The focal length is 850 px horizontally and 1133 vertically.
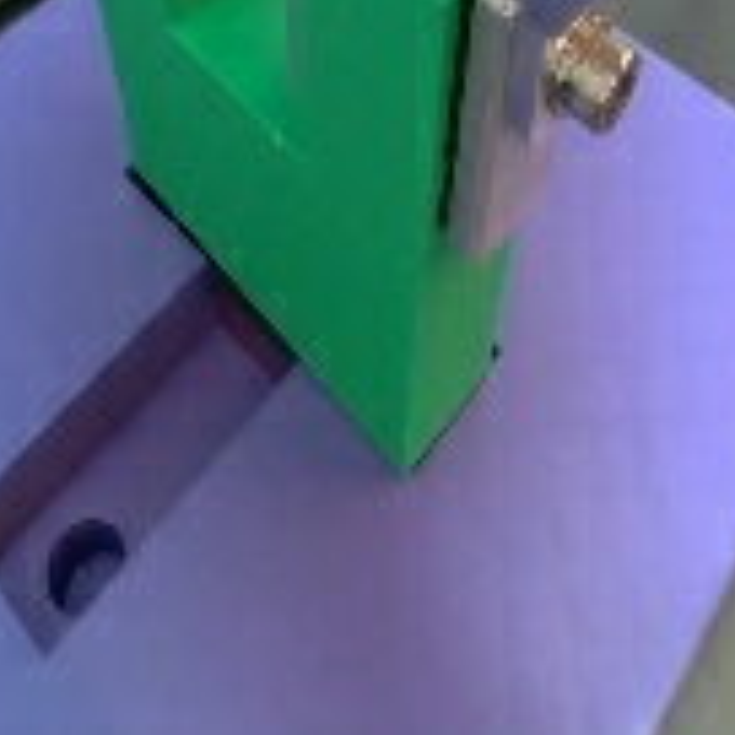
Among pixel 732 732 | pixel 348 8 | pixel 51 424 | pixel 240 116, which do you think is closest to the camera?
pixel 348 8

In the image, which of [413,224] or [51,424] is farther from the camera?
[51,424]

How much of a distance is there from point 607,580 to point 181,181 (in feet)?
0.402

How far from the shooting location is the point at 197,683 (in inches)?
6.79

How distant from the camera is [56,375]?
0.203 metres

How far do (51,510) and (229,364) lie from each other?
53 millimetres

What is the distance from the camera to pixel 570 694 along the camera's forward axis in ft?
0.566

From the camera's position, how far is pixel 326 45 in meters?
0.138

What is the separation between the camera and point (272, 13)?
180 millimetres

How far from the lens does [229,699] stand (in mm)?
171

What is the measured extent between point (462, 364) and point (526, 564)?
0.035 metres

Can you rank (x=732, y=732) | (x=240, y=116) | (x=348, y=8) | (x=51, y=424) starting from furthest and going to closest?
(x=732, y=732) → (x=51, y=424) → (x=240, y=116) → (x=348, y=8)

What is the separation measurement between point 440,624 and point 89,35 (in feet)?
0.563

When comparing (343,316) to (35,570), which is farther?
(35,570)

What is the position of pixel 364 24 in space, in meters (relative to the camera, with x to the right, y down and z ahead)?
(0.000, -0.040, 0.128)

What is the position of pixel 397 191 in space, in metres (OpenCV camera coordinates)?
(0.005, -0.023, 0.143)

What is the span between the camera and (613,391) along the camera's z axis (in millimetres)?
203

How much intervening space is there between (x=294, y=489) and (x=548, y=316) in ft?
0.235

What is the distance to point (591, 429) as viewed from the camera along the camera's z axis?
19.9 cm

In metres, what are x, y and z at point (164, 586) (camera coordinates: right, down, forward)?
(-0.043, 0.035, 0.181)

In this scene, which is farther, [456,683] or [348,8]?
[456,683]

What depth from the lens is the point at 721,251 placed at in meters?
0.221

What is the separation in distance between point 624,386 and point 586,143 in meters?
0.062
